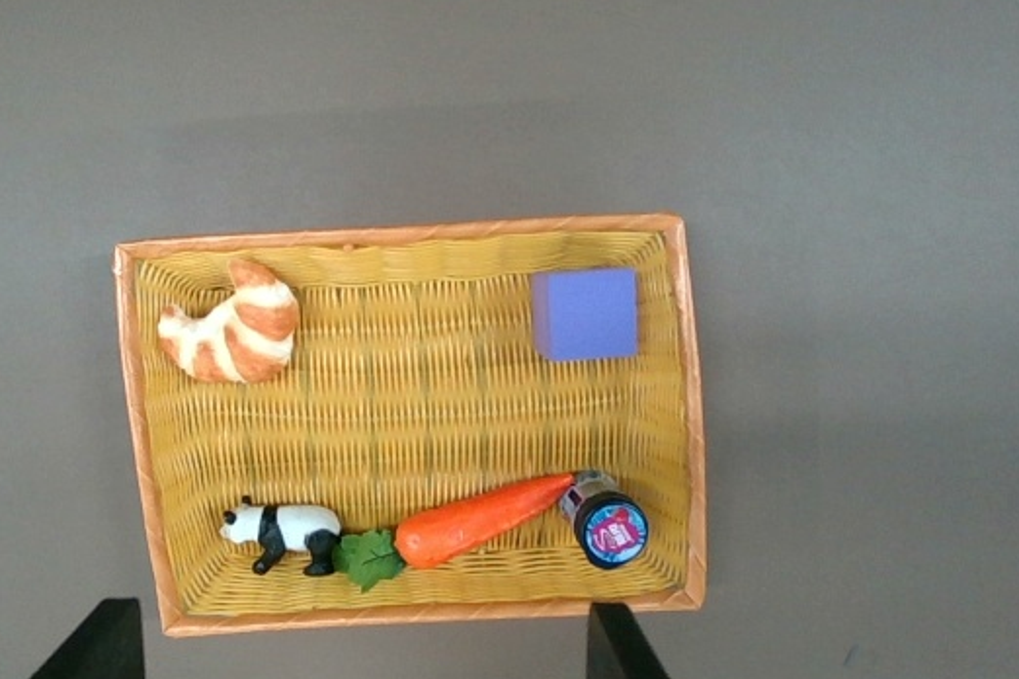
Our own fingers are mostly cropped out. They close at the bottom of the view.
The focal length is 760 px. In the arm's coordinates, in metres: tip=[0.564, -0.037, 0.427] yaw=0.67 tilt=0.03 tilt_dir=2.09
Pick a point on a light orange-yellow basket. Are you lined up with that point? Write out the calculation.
Light orange-yellow basket: pixel (416, 400)
Where the gripper would land: (398, 408)
Error right in the image ≈ 0.015 m
Error up in the image ≈ 0.006 m
Image right, in the arm's axes = (cos(yaw), sin(yaw)) = (cos(0.67), sin(0.67)) = (0.784, 0.621)
Image up, in the arm's axes = (-sin(yaw), cos(yaw)) = (-0.621, 0.784)
Move = error right · image right + error up · image up = 0.015 · (0.784, 0.621) + 0.006 · (-0.621, 0.784) = (0.008, 0.014) m
Target = tip + move = (0.564, -0.037) + (0.008, 0.014) = (0.572, -0.023) m
Length of the move = √(0.008² + 0.014²) = 0.016 m
Lined up (within 0.02 m)? 0.016 < 0.02, so yes
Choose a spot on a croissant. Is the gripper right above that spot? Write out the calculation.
Croissant: pixel (243, 342)
Where the gripper would land: (398, 408)
Error right in the image ≈ -0.108 m
Error up in the image ≈ 0.055 m
Image right, in the arm's axes = (cos(yaw), sin(yaw)) = (cos(0.67), sin(0.67)) = (0.784, 0.621)
Image up, in the arm's axes = (-sin(yaw), cos(yaw)) = (-0.621, 0.784)
Move = error right · image right + error up · image up = -0.108 · (0.784, 0.621) + 0.055 · (-0.621, 0.784) = (-0.119, -0.024) m
Target = tip + move = (0.564, -0.037) + (-0.119, -0.024) = (0.445, -0.061) m
Length of the move = √((-0.119)² + (-0.024)²) = 0.121 m
Lined up (within 0.02 m)? 0.121 ≥ 0.02, so no
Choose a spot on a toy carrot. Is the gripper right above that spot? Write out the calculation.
Toy carrot: pixel (448, 529)
Where the gripper would land: (398, 408)
Error right in the image ≈ 0.037 m
Error up in the image ≈ -0.089 m
Image right, in the arm's axes = (cos(yaw), sin(yaw)) = (cos(0.67), sin(0.67)) = (0.784, 0.621)
Image up, in the arm's axes = (-sin(yaw), cos(yaw)) = (-0.621, 0.784)
Move = error right · image right + error up · image up = 0.037 · (0.784, 0.621) + (-0.089) · (-0.621, 0.784) = (0.084, -0.047) m
Target = tip + move = (0.564, -0.037) + (0.084, -0.047) = (0.648, -0.084) m
Length of the move = √(0.084² + (-0.047)²) = 0.096 m
Lined up (within 0.02 m)? 0.096 ≥ 0.02, so no
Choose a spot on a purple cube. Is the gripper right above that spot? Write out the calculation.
Purple cube: pixel (582, 309)
Where the gripper would land: (398, 408)
Error right in the image ≈ 0.130 m
Error up in the image ≈ 0.074 m
Image right, in the arm's axes = (cos(yaw), sin(yaw)) = (cos(0.67), sin(0.67)) = (0.784, 0.621)
Image up, in the arm's axes = (-sin(yaw), cos(yaw)) = (-0.621, 0.784)
Move = error right · image right + error up · image up = 0.130 · (0.784, 0.621) + 0.074 · (-0.621, 0.784) = (0.056, 0.139) m
Target = tip + move = (0.564, -0.037) + (0.056, 0.139) = (0.620, 0.102) m
Length of the move = √(0.056² + 0.139²) = 0.150 m
Lined up (within 0.02 m)? 0.150 ≥ 0.02, so no
